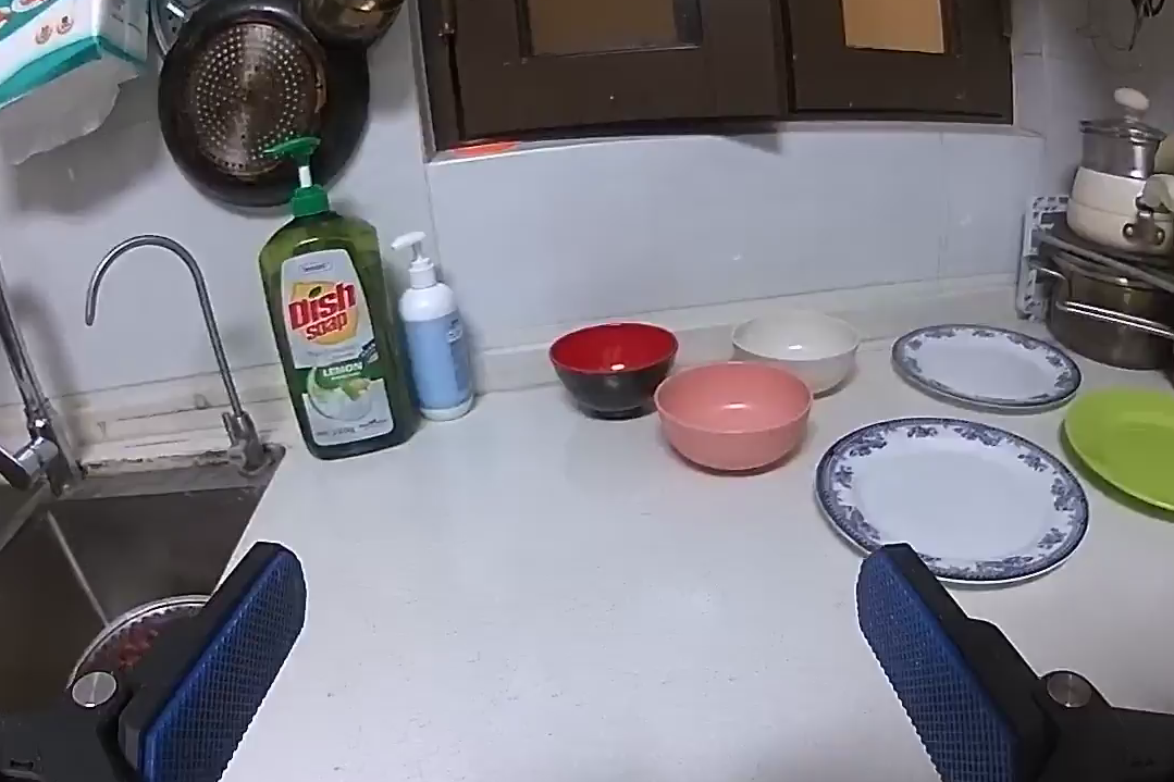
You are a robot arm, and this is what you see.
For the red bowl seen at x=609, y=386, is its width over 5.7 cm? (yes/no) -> Yes
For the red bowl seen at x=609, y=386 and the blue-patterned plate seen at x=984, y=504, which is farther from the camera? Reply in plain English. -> Of the red bowl seen at x=609, y=386 and the blue-patterned plate seen at x=984, y=504, the one with the larger depth is the red bowl.
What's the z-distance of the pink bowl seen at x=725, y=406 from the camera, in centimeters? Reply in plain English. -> The pink bowl seen at x=725, y=406 lies at roughly 57.1 cm from the camera.
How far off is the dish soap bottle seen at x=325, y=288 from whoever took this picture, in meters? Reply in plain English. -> The dish soap bottle seen at x=325, y=288 lies at roughly 0.535 m from the camera.
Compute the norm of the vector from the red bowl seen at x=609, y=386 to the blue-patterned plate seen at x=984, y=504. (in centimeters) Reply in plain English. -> The straight-line distance between the red bowl seen at x=609, y=386 and the blue-patterned plate seen at x=984, y=504 is 32.6 cm.
